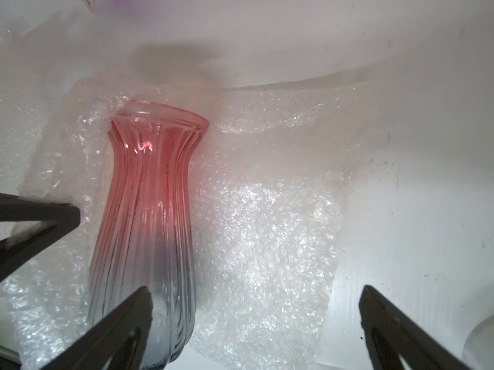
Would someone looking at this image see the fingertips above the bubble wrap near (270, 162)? No.
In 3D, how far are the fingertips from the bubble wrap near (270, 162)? 13.9 cm.
